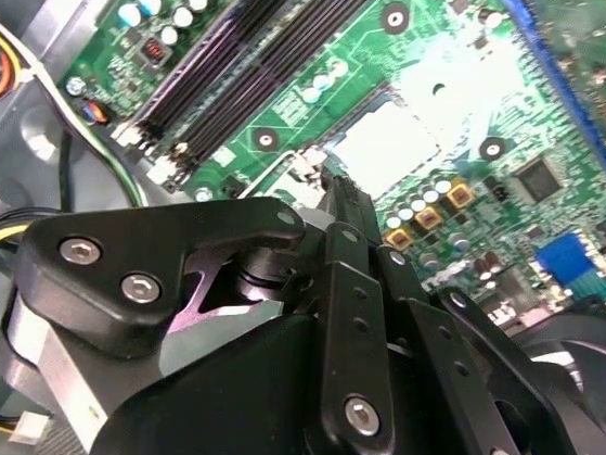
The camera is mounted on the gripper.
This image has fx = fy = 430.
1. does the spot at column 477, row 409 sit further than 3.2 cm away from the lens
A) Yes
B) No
A
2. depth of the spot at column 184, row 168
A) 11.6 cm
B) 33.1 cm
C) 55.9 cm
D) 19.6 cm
D
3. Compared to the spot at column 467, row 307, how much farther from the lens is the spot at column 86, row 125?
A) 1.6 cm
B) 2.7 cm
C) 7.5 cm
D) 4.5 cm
C
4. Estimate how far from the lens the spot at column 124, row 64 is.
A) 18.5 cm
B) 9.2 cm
A
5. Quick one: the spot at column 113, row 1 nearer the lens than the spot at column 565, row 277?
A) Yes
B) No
A
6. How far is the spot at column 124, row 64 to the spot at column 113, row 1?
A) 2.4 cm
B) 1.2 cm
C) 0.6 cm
A
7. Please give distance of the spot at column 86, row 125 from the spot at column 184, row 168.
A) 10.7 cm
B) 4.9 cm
B
